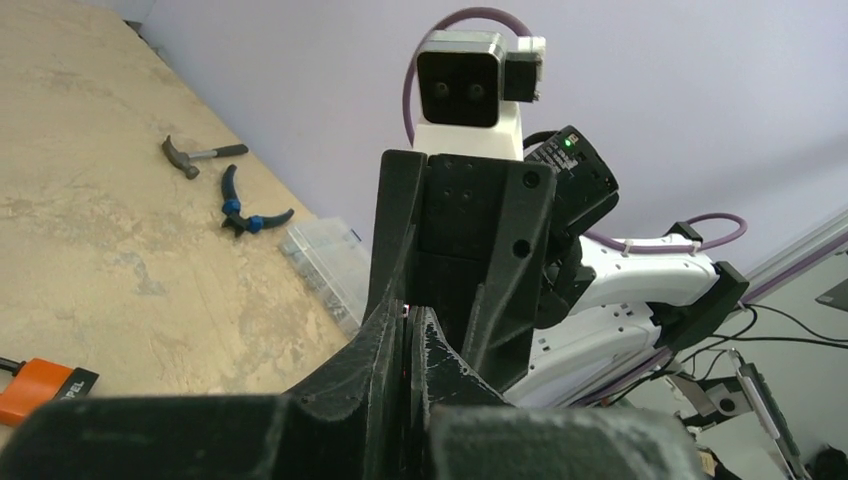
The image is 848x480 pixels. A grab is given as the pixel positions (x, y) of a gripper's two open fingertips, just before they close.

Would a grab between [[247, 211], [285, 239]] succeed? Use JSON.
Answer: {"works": false, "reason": "blocked"}

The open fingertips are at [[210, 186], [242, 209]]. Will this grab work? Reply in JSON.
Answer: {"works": true}

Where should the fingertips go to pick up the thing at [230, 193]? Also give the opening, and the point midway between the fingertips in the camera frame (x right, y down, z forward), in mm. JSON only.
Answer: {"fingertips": [[211, 202], [265, 237]], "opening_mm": 82, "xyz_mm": [-260, -31, 580]}

